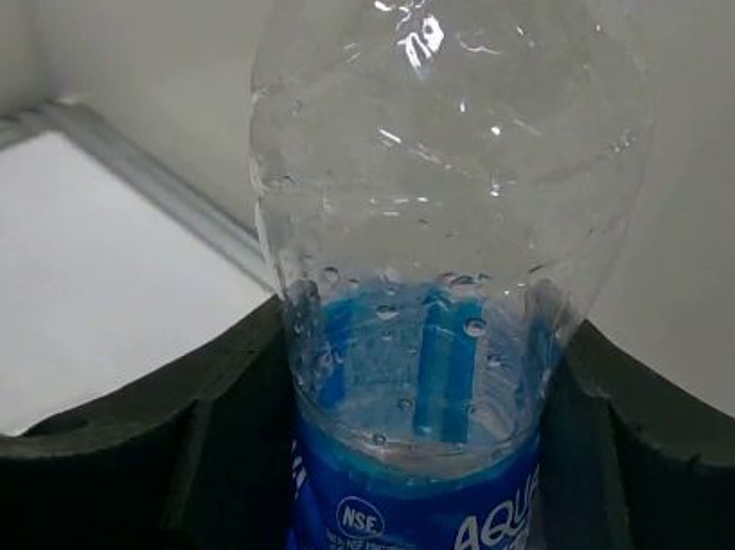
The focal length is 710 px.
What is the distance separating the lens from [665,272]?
516 millimetres

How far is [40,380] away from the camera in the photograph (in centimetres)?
67.4

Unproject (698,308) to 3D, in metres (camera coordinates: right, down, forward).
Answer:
(0.250, 0.026, 0.515)

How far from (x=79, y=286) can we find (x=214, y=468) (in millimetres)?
715

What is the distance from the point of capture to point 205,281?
2.561ft

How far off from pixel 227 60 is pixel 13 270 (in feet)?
0.982

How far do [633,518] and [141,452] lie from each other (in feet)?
0.145

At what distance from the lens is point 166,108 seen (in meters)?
0.829

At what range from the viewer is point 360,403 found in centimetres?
10.1

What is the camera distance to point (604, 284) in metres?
0.559

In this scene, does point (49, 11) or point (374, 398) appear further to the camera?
point (49, 11)

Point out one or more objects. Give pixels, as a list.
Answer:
- bottle (441, 195)

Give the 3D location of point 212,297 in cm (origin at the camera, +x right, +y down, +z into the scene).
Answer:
(-16.0, 2.2, 76.7)

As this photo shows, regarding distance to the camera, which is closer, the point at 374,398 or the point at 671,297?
the point at 374,398

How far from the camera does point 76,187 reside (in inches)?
33.03

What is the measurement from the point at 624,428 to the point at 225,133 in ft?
2.466

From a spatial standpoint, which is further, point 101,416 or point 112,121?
point 112,121

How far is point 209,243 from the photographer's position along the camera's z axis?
81.6 cm
